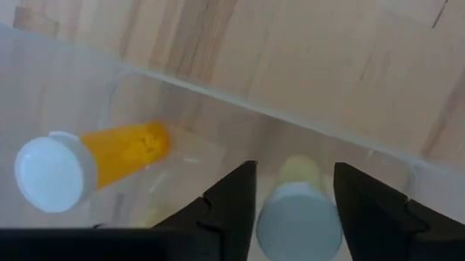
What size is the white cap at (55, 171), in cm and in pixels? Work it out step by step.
True size ≈ 2.5 cm
Endpoints: (20, 189), (91, 154)
Size in the image = √((91 − 20)² + (189 − 154)²) = 79 px
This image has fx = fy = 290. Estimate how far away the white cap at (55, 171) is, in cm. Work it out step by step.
Depth = focal length × true size / size in the image = 290 × 2.5 / 79 = 9.2 cm
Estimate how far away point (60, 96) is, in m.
0.157
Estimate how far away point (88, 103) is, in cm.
15.6
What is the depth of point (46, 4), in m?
0.148
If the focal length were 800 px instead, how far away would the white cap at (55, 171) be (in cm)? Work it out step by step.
Depth = focal length × true size / size in the image = 800 × 2.5 / 79 = 25.3 cm
